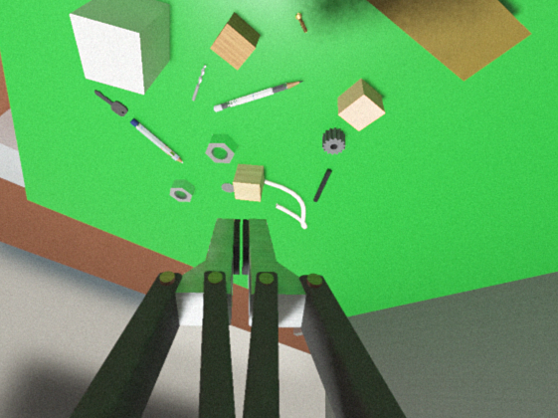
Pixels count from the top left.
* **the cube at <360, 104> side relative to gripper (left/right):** right
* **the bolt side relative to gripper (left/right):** right
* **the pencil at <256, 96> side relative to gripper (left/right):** right
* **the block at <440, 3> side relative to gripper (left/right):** right
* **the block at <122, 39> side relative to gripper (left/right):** left
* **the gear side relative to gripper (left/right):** right
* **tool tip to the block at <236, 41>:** 21.3 cm
